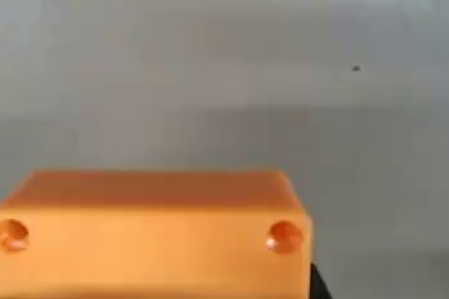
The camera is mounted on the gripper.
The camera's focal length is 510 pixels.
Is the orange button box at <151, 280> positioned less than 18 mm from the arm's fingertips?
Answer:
No
